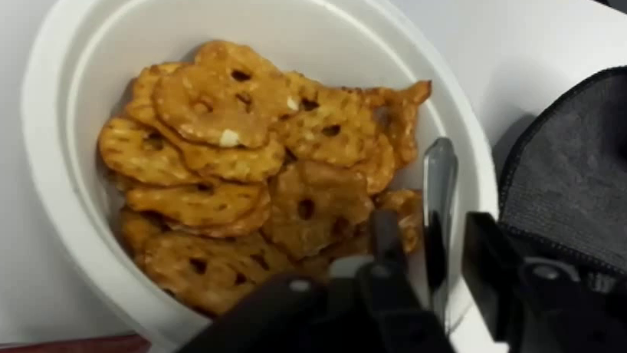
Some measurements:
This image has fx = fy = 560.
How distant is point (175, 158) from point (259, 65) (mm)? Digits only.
57
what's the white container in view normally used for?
It's a bowl, normally used for holding or serving food.
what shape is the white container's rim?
rounded, roughly oval
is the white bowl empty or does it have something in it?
It has a pile of flat brown pretzel crisps in it.
